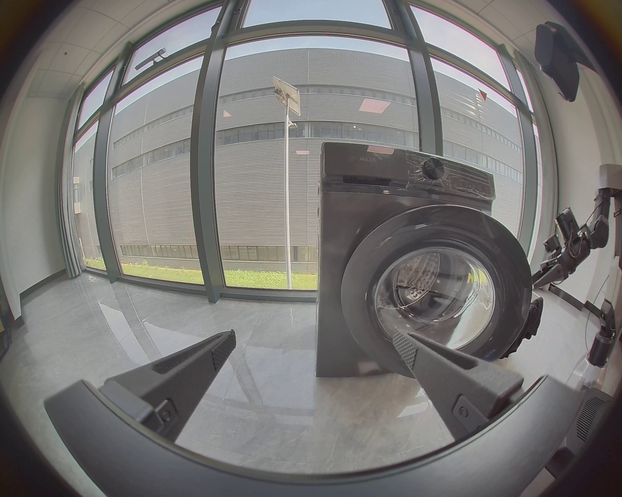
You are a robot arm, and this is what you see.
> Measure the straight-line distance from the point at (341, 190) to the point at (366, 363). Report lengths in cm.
Just about 62.2 centimetres.
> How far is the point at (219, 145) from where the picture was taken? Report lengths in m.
Roughly 0.943 metres from the viewpoint.
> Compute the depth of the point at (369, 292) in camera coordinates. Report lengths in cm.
Around 44.5 centimetres.
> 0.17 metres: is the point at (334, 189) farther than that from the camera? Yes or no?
Yes.
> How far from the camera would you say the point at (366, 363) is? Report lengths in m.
The camera is 0.551 metres from the point at (366, 363).
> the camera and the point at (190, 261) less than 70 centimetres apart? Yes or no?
No.
